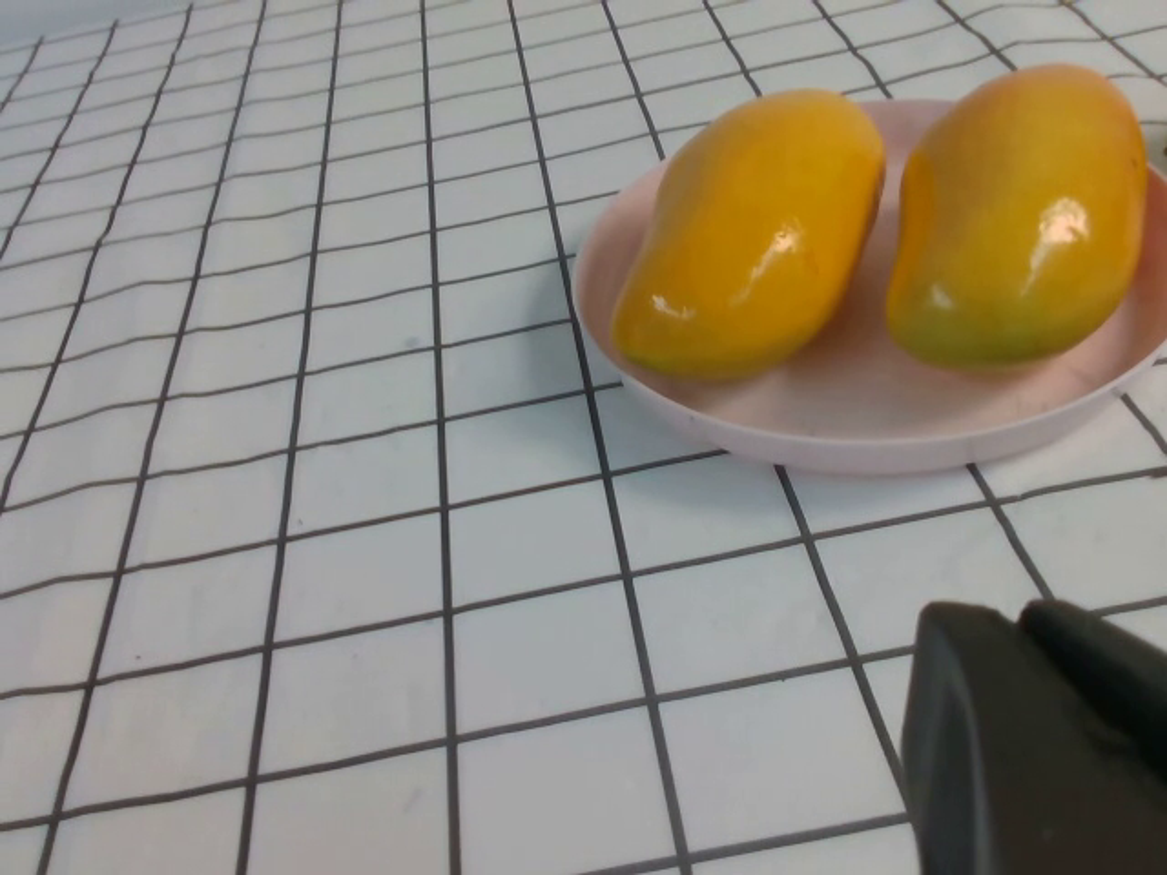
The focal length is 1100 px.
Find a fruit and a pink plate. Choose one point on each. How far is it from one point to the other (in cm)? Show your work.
Fruit: at (768, 199), depth: about 30.4 cm
Pink plate: at (852, 405), depth: about 31.6 cm
Gap in the image plane: about 6.2 cm
Depth gap = 31.6 - 30.4 = 1.2 cm
Total distance = sqrt(gap in the image plane^2 + depth gap^2) = sqrt(6.2^2 + 1.2^2) = 6.3 cm
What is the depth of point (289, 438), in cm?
35.3
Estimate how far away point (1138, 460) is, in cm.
28.5
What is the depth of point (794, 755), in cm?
24.1
